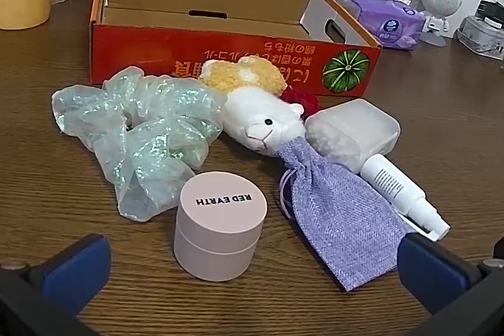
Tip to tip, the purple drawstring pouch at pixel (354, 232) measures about 130 mm.
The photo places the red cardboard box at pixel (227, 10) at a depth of 686 mm.
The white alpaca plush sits 384 mm from the camera.
